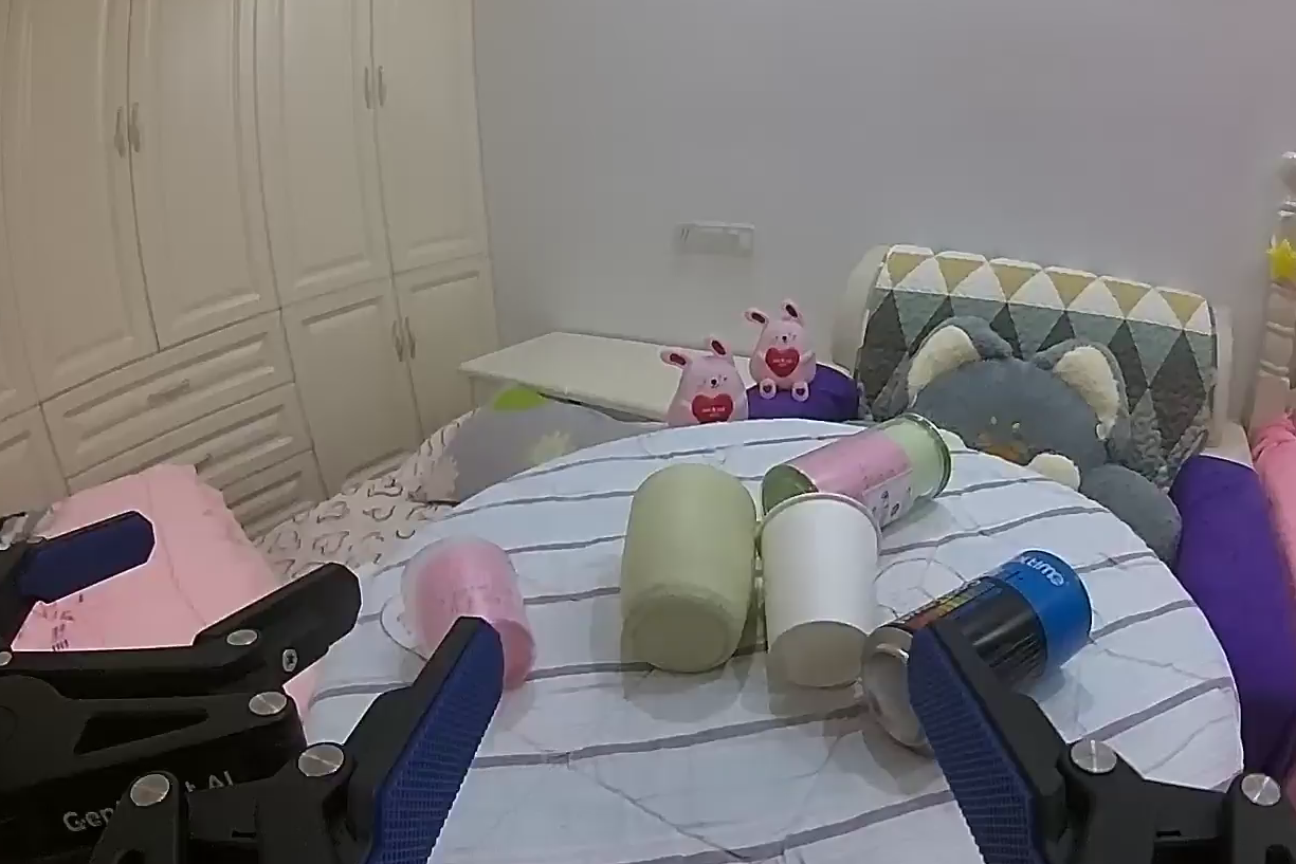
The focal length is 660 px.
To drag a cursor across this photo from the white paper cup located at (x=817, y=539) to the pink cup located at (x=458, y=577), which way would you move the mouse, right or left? Left.
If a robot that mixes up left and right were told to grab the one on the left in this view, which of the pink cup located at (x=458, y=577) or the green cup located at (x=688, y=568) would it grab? The green cup.
